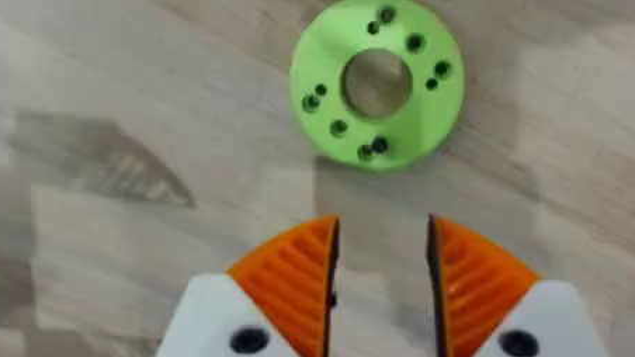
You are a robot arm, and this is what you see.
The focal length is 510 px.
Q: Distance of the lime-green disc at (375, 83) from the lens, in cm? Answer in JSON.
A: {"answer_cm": 27.2}
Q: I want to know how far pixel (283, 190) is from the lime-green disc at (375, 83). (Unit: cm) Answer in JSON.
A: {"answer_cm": 8.2}
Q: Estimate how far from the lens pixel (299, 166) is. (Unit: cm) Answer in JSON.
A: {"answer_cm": 29.5}
